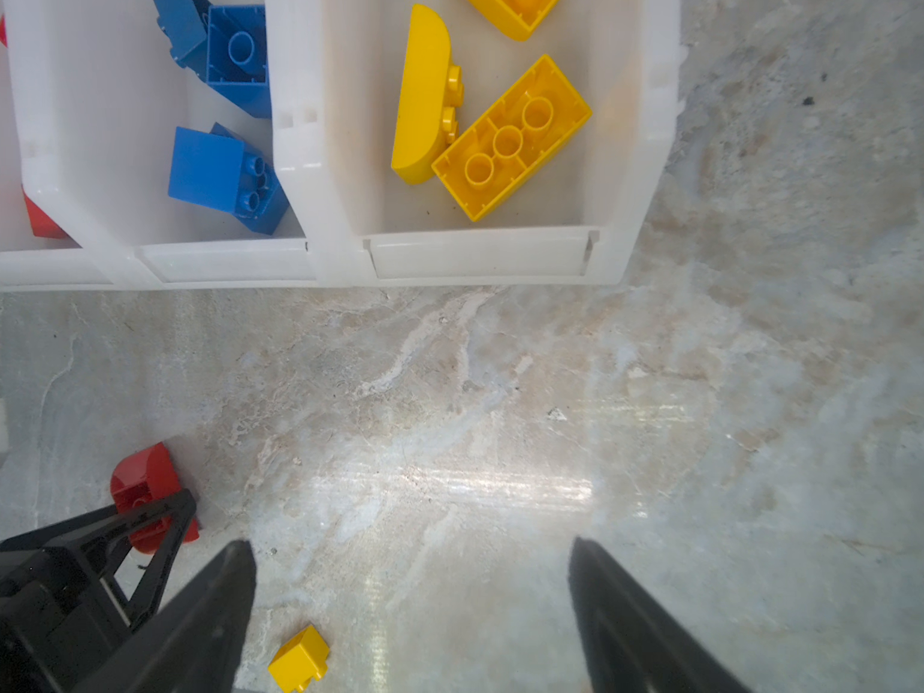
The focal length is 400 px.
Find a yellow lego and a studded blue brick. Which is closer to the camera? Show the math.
Yellow lego: pixel (432, 77), depth ≈ 17.4 cm
Studded blue brick: pixel (224, 177), depth ≈ 19.5 cm
Depths: 17.4 < 19.5
Answer: yellow lego
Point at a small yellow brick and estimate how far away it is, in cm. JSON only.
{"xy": [296, 666], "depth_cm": 24.3}
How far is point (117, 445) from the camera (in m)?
0.277
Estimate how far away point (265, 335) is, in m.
0.244
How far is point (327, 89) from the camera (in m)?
0.142
